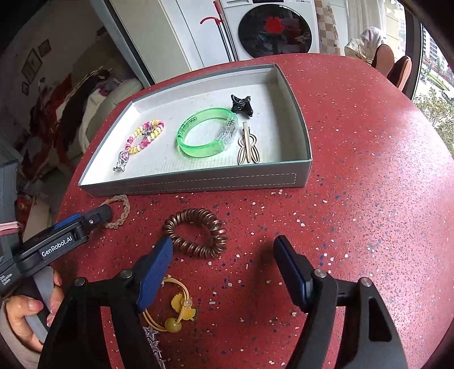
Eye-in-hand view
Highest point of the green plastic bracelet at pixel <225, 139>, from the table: 20 millimeters
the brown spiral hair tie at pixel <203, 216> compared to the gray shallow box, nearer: the brown spiral hair tie
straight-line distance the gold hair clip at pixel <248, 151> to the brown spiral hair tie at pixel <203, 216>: 83 millimeters
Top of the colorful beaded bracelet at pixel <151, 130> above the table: 19 millimeters
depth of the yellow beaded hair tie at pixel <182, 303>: 111 millimeters
